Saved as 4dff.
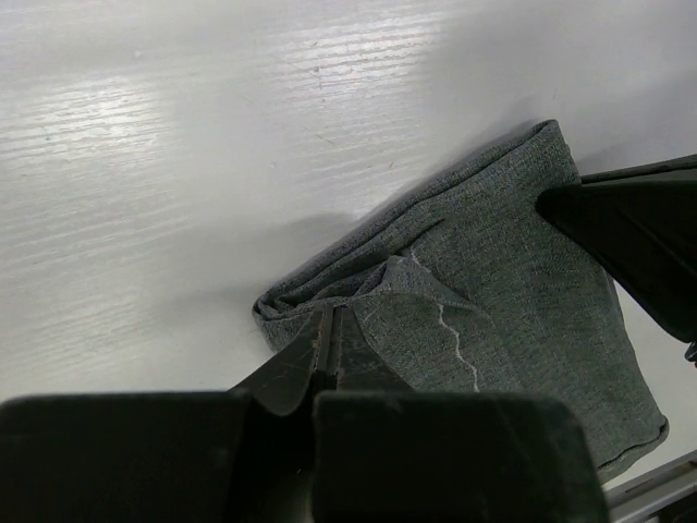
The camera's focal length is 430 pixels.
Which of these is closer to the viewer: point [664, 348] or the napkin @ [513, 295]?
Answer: The napkin @ [513, 295].
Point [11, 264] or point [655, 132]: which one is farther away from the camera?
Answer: Point [655, 132].
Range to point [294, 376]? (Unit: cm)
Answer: 8.5 centimeters.
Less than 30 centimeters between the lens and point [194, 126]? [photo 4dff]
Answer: Yes.
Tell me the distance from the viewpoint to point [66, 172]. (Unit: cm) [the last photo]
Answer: 15.0 centimeters.
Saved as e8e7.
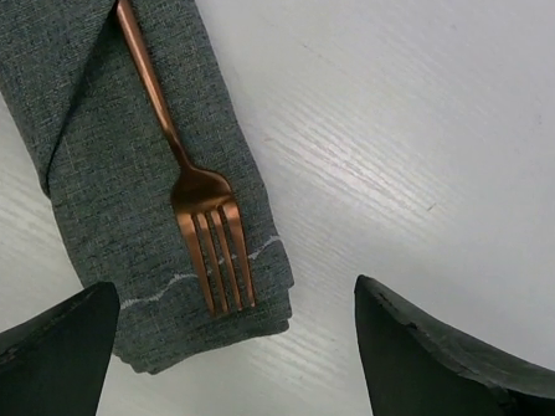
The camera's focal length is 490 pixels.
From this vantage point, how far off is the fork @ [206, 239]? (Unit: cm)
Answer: 20.7 centimeters.
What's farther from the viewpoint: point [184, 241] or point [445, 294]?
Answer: Point [445, 294].
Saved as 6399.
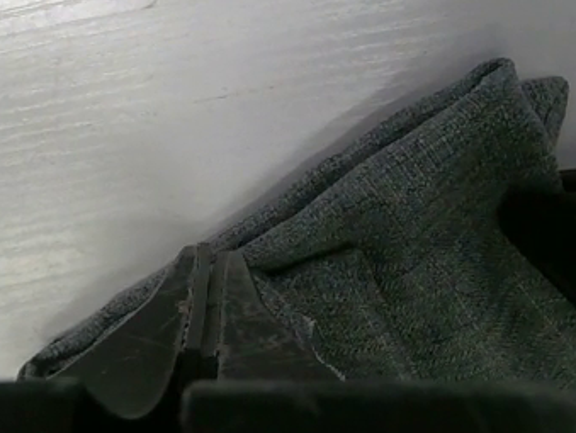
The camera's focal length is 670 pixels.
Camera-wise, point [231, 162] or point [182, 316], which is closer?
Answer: Point [182, 316].
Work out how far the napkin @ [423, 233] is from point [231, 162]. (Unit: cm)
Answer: 5.1 centimeters.
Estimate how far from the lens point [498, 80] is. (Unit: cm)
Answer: 15.9 centimeters.
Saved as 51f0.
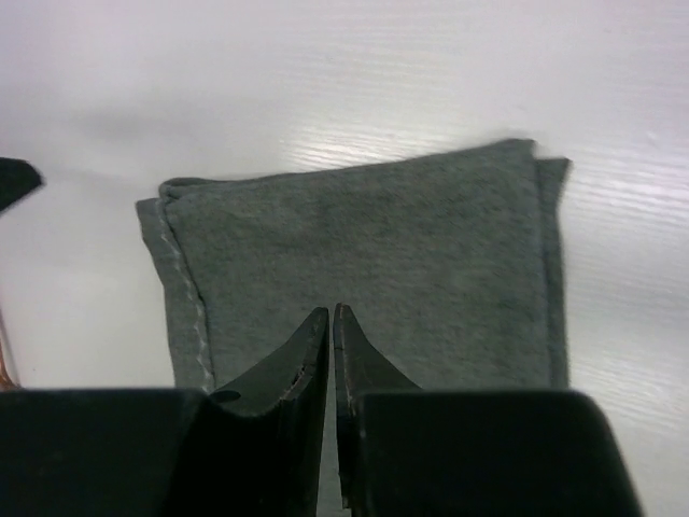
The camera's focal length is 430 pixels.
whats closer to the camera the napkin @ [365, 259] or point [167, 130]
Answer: The napkin @ [365, 259].
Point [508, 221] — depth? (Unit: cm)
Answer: 21.4 centimeters.
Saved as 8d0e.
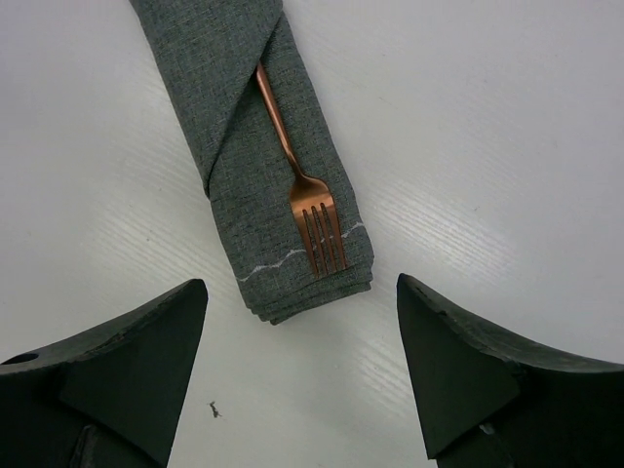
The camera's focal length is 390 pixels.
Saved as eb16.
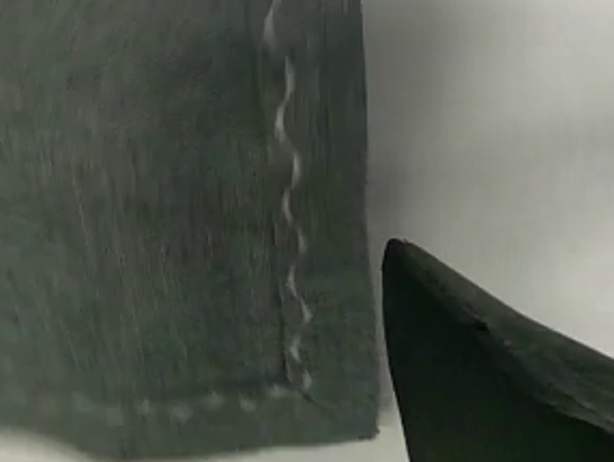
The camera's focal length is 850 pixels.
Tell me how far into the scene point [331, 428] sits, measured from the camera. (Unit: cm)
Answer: 26.6 centimeters.
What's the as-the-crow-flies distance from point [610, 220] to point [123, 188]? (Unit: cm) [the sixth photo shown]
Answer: 13.7 centimeters.
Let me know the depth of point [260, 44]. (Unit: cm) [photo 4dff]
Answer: 15.5 centimeters.
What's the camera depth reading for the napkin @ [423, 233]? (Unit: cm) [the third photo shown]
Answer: 17.0 centimeters.
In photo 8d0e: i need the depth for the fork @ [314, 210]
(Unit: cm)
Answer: 24.0 centimeters.
